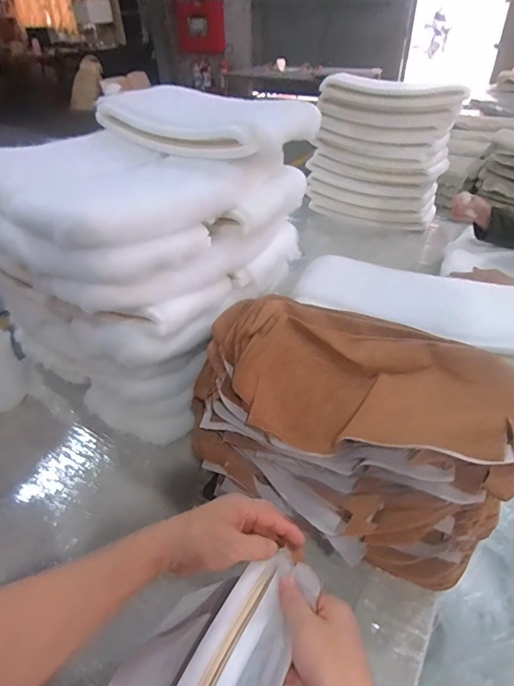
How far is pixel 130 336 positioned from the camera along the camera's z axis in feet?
2.304

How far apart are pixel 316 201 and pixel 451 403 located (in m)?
1.247

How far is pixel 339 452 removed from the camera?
59.0 centimetres

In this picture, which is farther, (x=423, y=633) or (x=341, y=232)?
(x=341, y=232)

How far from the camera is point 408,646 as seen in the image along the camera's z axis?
1.971 feet

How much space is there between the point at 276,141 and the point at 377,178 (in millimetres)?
940

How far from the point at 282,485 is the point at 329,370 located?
20.0 centimetres

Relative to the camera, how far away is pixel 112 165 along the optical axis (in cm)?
76.5

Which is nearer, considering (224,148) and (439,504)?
(439,504)

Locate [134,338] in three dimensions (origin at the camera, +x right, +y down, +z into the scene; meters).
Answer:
(-0.197, -0.007, 0.698)

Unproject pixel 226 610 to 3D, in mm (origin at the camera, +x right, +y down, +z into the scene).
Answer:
(-31, 272, 440)

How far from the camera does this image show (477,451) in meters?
0.538

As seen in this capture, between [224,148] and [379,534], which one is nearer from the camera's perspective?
[379,534]

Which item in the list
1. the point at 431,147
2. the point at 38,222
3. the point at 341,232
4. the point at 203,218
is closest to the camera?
the point at 38,222

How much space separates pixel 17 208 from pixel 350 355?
0.557 metres

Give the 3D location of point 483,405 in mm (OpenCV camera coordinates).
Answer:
(319, 89, 611)

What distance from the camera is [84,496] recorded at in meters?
0.813

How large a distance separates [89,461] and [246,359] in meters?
0.405

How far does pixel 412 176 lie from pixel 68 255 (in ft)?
4.087

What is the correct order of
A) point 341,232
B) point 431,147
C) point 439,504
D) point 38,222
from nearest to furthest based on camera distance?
1. point 439,504
2. point 38,222
3. point 431,147
4. point 341,232

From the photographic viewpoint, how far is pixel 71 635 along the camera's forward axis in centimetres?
36.4

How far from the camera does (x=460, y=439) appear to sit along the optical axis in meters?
0.559

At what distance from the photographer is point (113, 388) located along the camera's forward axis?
31.54 inches
